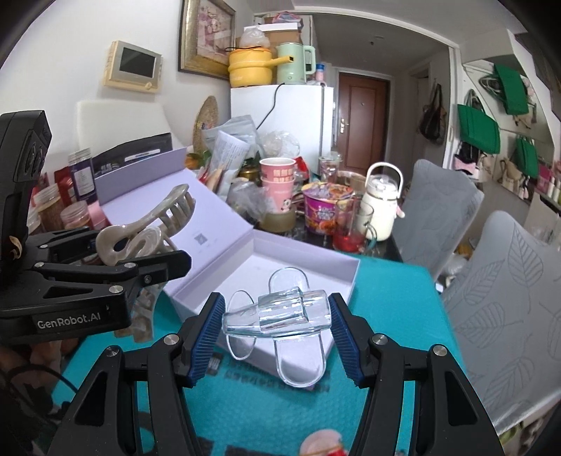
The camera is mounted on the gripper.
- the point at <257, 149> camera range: 0.603 meters
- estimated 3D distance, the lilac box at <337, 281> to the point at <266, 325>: 0.286 meters
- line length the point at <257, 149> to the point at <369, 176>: 0.328 meters
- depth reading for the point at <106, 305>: 0.073 meters
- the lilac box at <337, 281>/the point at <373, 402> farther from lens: the lilac box at <337, 281>
